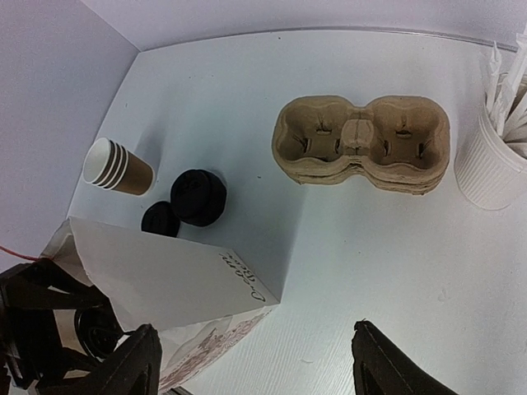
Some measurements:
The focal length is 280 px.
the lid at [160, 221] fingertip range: 16.8 inches
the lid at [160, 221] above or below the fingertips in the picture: above
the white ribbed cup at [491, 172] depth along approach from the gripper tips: 5.6 inches
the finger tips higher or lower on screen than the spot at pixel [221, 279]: lower
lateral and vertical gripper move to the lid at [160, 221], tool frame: 6.7 inches to the left and 6.5 inches down
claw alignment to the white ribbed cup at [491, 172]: 9.4 inches to the right and 0.6 inches up
